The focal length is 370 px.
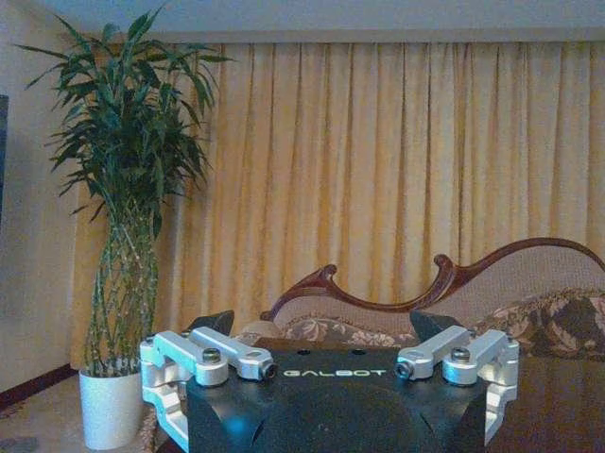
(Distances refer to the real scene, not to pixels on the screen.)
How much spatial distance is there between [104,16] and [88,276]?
65.65 inches

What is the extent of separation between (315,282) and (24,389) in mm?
1906

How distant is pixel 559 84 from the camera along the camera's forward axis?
238.3cm

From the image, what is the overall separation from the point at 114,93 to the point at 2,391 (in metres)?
1.80

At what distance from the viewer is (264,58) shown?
8.374 ft

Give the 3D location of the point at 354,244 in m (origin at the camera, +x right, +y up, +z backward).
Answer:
(0.320, -0.090, -2.435)

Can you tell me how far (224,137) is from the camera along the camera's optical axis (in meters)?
2.55

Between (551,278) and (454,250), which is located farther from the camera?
(454,250)

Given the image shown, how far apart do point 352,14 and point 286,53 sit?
0.57 metres

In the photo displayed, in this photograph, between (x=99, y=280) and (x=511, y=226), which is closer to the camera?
(x=99, y=280)

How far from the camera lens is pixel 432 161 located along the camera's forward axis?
2.38 meters

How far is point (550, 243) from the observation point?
1820 millimetres

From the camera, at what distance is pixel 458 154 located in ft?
7.88

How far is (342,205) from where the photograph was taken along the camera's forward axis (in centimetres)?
245.1

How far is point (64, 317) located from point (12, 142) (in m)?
1.19

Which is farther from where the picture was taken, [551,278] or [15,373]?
[15,373]

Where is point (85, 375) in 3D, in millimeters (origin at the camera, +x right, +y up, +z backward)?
(-1048, -689, -1761)

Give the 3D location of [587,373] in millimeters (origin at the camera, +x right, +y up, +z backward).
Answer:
(456, -230, -598)

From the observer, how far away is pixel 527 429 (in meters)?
0.41

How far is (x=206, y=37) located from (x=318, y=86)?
812 mm

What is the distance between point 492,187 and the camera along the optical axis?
2403 millimetres
